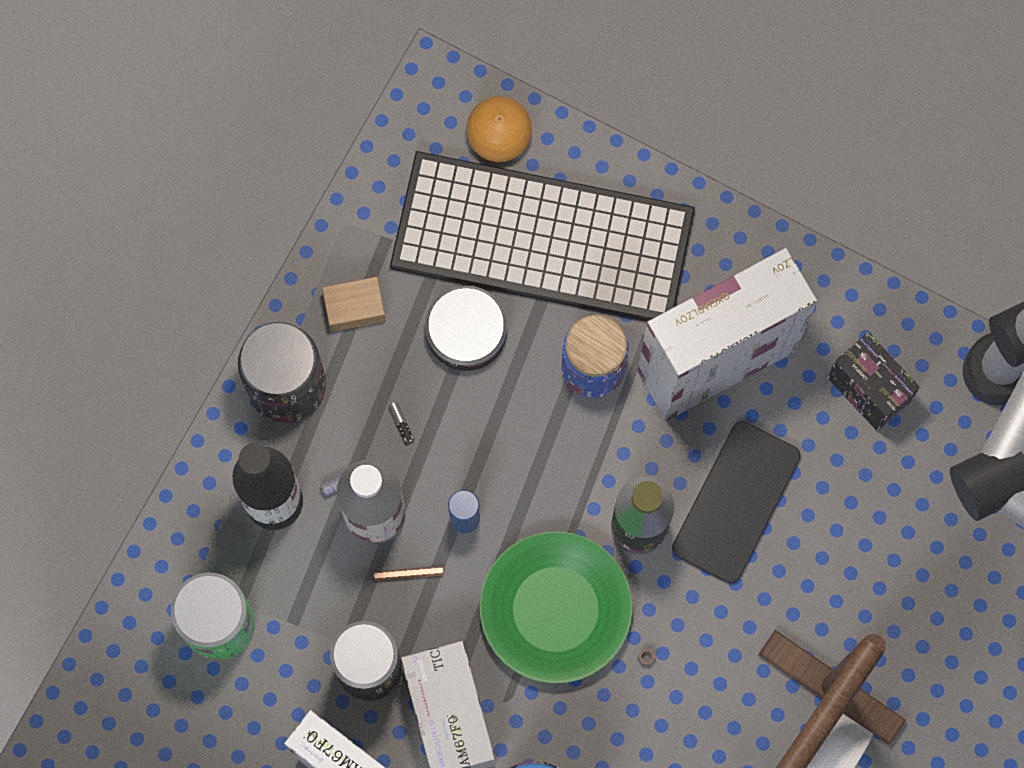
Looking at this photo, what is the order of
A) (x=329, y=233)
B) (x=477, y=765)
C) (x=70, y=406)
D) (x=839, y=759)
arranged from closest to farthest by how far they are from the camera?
(x=839, y=759) → (x=477, y=765) → (x=329, y=233) → (x=70, y=406)

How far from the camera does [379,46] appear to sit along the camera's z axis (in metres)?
3.951

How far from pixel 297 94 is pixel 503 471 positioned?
1.226 metres

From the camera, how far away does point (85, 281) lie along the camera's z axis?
3874 mm

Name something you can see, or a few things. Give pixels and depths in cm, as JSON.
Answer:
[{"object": "bottle", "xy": [371, 501], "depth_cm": 268.5}, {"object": "jar", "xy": [282, 372], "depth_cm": 275.5}]

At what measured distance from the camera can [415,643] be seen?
2818 mm

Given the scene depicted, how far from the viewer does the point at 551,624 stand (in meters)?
2.818

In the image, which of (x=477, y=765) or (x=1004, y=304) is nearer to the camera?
(x=477, y=765)

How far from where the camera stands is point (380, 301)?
2.866 metres

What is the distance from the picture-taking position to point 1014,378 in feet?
9.256

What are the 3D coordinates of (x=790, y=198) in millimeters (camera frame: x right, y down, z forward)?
(394, -262, 3903)

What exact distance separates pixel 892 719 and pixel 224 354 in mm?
1374

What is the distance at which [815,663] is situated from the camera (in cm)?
280.2

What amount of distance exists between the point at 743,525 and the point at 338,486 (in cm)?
42.8

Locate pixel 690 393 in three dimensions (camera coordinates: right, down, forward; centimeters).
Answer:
(18.0, 1.0, 278.9)

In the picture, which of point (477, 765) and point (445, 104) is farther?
point (445, 104)

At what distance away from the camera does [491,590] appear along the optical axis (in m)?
2.812

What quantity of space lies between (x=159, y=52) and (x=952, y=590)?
162.3 centimetres
